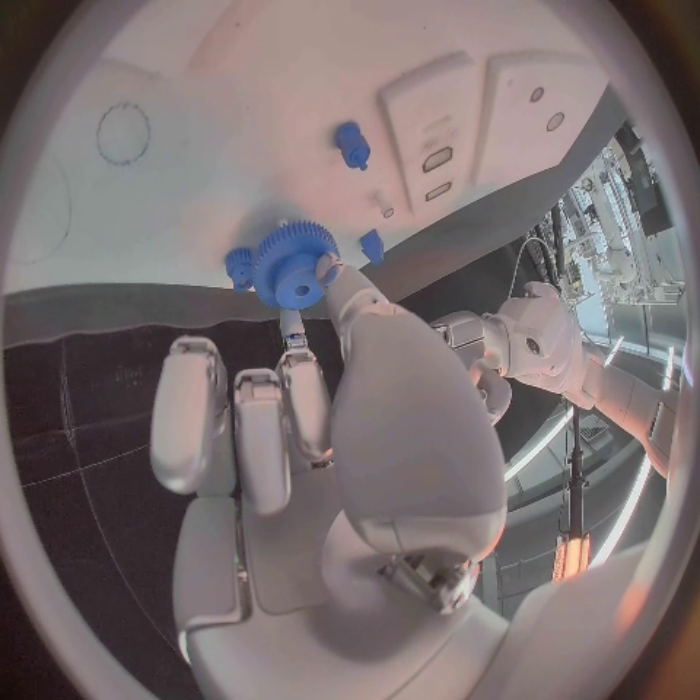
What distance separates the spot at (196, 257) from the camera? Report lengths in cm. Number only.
10.7
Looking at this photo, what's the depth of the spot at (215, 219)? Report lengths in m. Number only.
0.091
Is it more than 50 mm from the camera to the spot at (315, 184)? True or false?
True.
